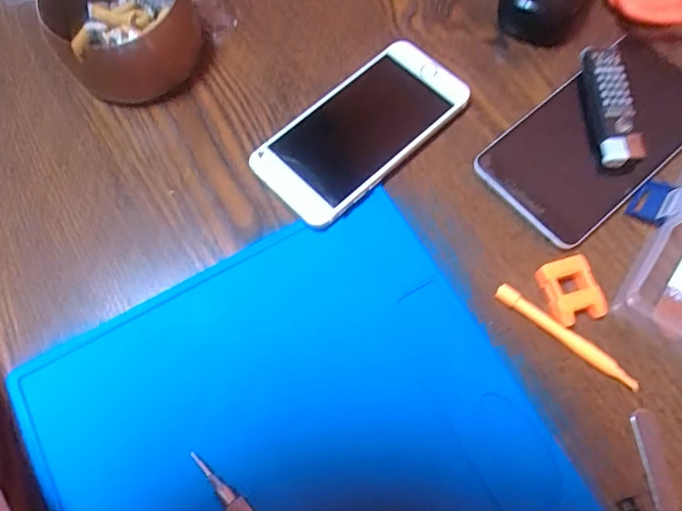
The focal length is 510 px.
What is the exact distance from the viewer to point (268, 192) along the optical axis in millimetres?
307

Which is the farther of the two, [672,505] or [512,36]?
[512,36]

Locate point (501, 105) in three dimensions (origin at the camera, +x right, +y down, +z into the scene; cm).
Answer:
(10.3, -9.7, 32.7)

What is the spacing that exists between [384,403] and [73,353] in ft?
0.550

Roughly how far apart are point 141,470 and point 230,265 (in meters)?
0.114

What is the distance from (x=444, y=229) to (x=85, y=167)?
0.732 ft

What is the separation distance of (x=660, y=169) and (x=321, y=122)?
210 mm

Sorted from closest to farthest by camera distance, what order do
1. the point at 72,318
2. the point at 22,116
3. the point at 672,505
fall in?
the point at 672,505 → the point at 72,318 → the point at 22,116

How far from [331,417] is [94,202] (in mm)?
190

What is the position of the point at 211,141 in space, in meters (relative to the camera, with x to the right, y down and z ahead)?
(-0.081, -0.072, 0.318)

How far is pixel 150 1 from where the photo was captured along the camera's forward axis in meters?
0.350

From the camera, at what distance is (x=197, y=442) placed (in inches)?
10.30

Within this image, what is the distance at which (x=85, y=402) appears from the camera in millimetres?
267

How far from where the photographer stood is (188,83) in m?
0.330

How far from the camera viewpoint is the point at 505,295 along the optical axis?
27.6 cm

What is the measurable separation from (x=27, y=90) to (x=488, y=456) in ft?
1.170

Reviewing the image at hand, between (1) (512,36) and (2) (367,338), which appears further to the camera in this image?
(1) (512,36)

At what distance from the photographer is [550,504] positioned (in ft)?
0.799

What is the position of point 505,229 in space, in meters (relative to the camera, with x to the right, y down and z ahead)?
(0.096, -0.015, 0.295)

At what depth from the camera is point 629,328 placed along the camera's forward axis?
0.892 feet

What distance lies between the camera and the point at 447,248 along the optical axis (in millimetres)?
290

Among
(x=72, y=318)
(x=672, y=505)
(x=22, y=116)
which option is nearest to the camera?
(x=672, y=505)
